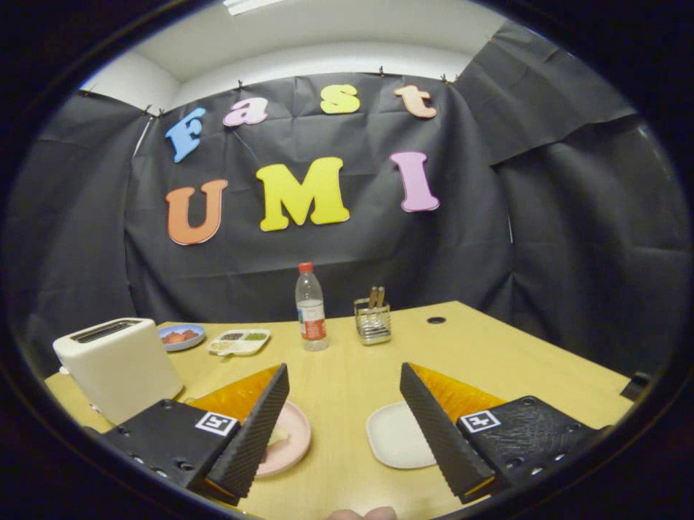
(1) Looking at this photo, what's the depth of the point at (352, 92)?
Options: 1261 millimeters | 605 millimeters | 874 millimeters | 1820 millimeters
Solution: 874 millimeters
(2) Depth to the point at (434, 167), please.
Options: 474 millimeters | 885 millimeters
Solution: 885 millimeters
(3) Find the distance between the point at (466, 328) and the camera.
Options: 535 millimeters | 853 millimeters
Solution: 535 millimeters
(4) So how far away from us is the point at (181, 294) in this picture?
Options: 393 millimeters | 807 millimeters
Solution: 807 millimeters
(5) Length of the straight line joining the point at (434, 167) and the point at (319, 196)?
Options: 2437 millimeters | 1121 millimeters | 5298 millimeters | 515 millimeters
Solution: 515 millimeters
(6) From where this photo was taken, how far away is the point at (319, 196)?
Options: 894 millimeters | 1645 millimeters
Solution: 894 millimeters
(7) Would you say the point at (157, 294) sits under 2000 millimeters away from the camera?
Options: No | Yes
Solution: Yes
